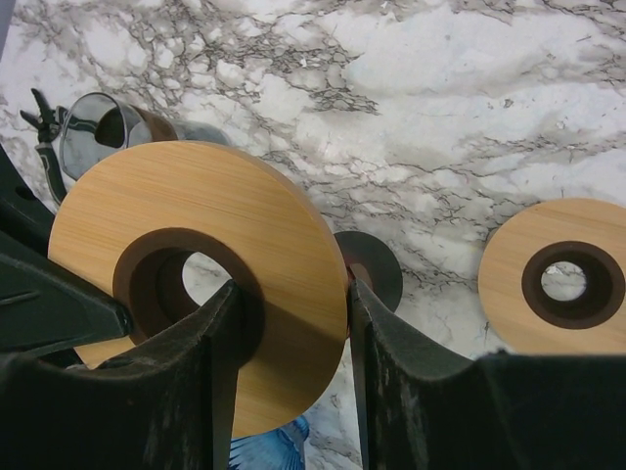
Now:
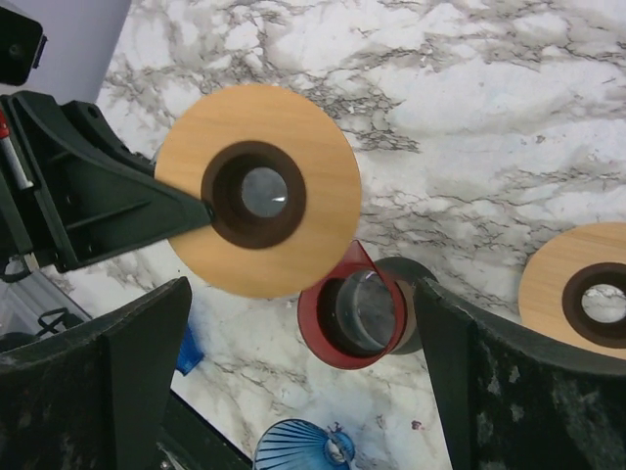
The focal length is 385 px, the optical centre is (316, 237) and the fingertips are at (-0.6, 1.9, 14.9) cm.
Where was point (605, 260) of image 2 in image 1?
[568, 239]
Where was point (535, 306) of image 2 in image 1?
[494, 286]
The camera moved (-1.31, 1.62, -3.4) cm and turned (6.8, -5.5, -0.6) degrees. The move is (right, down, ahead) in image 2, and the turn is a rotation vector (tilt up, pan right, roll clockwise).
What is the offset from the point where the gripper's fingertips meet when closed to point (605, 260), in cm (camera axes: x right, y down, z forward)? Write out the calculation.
Same point in image 1: (568, 239)
Lens distortion: small
Without the rotation = (568, 239) rotated by (-6.8, 5.5, 0.6) degrees = (627, 290)
Parallax in y = 290 - 260 = 30 px
Pixels from centre = 290 - 237 = 53 px
Depth = (focal length * move down - pixels from centre * move ahead) / parallax = (385 * 1.62 - 53 * (-3.4)) / 30 = (623.7 - (-180.2)) / 30 = 803.9 / 30 = 26.8 cm
Right of the camera: about 20.5 cm
Down from the camera: about 1.6 cm
Offset = (right, down, depth) - fingertips = (20.5, 1.6, 26.8) - (-0.6, 1.9, 14.9) = (21.1, -0.3, 11.9) cm
Between the fingers? no
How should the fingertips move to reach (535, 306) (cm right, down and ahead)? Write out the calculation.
Same point in image 1: (494, 286)
Lens distortion: small
Without the rotation = (494, 286) rotated by (-6.8, 5.5, 0.6) degrees = (545, 339)
Parallax in y = 339 - 306 = 33 px
Pixels from centre = 339 - 237 = 102 px
Depth = (focal length * move down - pixels from centre * move ahead) / parallax = (385 * 1.62 - 102 * (-3.4)) / 33 = (623.7 - (-346.8)) / 33 = 970.5 / 33 = 29.4 cm
Right of the camera: about 17.0 cm
Down from the camera: about 5.3 cm
Offset = (right, down, depth) - fingertips = (17.0, 5.3, 29.4) - (-0.6, 1.9, 14.9) = (17.6, 3.4, 14.5) cm
Between the fingers? no
